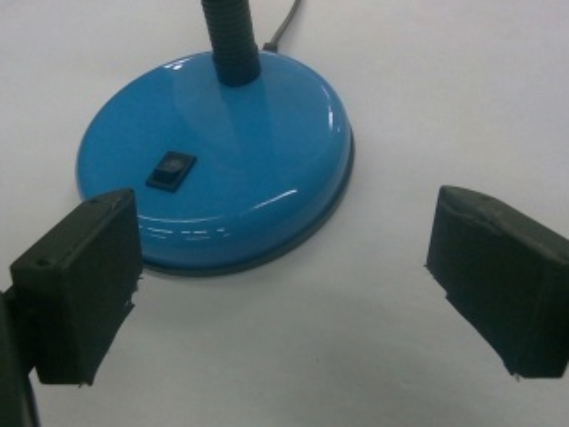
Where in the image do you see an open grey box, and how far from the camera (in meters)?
There isn't an open grey box in this view.
Where along the depth axis is the switch, counting from the camera? I need it in meters. Use a full sentence.
From where the picture was taken, the switch is about 0.167 metres away.
